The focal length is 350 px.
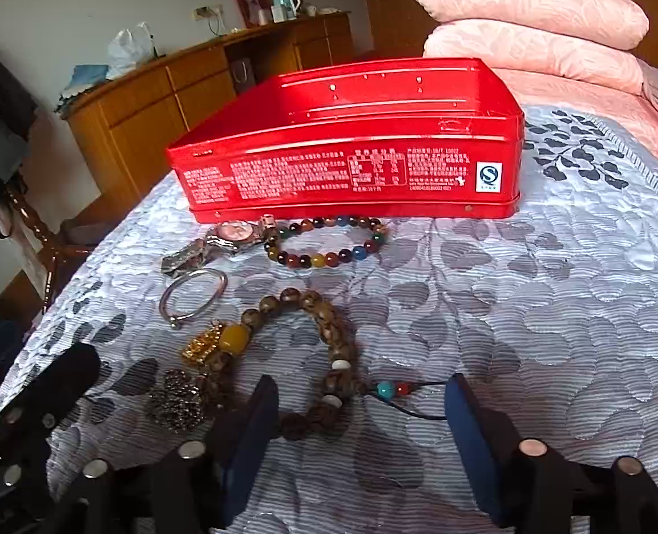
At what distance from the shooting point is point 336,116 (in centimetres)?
40.5

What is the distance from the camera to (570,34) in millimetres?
592

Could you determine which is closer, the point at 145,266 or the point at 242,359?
the point at 242,359

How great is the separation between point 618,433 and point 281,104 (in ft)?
1.453

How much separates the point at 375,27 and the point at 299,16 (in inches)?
73.76

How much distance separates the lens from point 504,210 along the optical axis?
0.648ft

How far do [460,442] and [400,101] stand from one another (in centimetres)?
38.0

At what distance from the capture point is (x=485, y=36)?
71.5 cm

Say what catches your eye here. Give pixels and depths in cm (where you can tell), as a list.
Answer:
- multicoloured bead bracelet (328,243)
- brown bead bracelet (328,318)
- silver bangle (193,296)
- metal watch (224,238): 21.7 cm
- open red tin box (350,170): 20.8 cm

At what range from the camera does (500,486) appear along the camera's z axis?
58 mm

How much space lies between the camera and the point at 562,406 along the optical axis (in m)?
0.108

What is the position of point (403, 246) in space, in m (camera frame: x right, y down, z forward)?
(0.043, -0.012, 0.199)

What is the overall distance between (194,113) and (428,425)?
1811 millimetres

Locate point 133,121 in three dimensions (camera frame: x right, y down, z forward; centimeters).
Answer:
(-88.2, -65.5, 129.9)

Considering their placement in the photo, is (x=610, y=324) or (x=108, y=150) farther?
(x=108, y=150)

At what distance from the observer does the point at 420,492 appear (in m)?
0.100

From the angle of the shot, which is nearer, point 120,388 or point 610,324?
point 610,324

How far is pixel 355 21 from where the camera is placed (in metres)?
3.185
